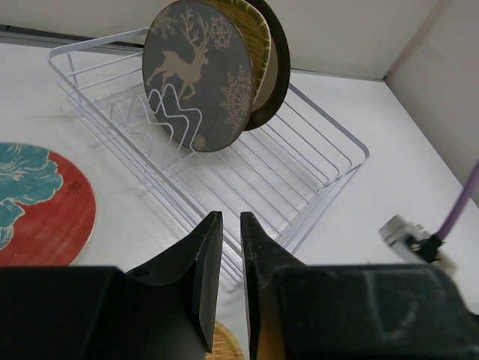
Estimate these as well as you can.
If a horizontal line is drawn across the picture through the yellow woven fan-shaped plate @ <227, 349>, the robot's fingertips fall above it.
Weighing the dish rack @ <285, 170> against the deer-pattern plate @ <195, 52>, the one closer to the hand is the deer-pattern plate.
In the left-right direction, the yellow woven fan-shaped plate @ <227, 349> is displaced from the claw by 0.012 m left.
